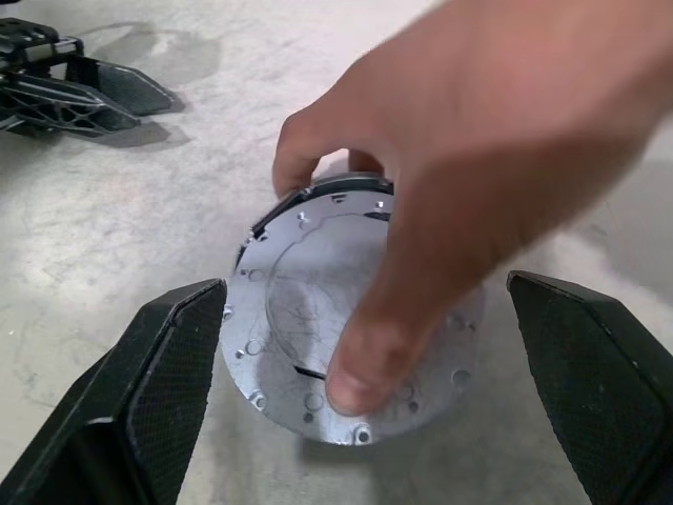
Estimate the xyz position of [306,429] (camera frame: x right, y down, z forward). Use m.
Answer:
(-0.007, 0.052, 0.122)

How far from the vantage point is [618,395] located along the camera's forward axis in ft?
0.210

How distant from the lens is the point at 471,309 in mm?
127

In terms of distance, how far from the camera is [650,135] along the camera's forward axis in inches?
3.37

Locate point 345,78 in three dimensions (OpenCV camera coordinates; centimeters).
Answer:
(0.4, -5.5, 13.1)

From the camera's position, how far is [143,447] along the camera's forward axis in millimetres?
61

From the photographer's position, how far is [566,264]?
174mm

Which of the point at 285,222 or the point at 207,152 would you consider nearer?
the point at 285,222

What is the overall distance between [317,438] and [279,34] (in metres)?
0.295

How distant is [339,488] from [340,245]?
84mm

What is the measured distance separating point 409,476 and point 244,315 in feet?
0.260

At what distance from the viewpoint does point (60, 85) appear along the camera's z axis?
0.222 meters

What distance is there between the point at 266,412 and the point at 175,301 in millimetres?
62

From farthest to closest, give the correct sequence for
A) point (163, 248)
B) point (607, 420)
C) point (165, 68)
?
1. point (165, 68)
2. point (163, 248)
3. point (607, 420)

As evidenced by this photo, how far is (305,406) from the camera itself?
0.124 meters

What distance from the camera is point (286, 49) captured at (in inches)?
11.81

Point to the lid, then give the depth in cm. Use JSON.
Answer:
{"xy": [310, 305], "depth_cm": 12.5}

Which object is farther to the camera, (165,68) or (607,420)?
(165,68)
